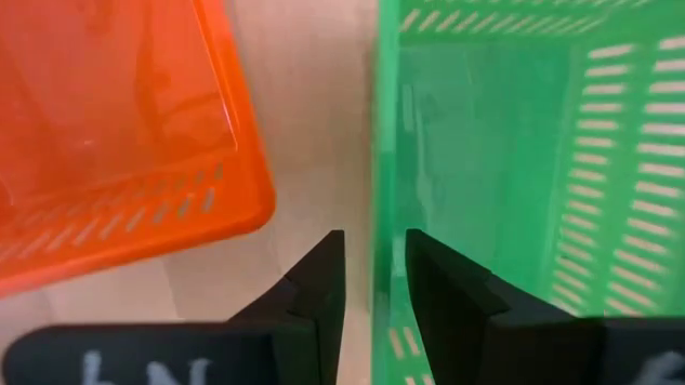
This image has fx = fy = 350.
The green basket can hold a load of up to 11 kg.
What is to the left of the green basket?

An orange basket

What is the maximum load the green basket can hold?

The green basket can hold up to 11 kg.

The green basket at <517, 150> and the spot at pixel <500, 107>: distance?

A string stretched from the green basket at <517, 150> to the spot at pixel <500, 107> would measure 0.023 metres.

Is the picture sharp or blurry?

Somewhat blurry

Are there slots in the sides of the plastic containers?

Yes, the containers have rows of slots in their sides.

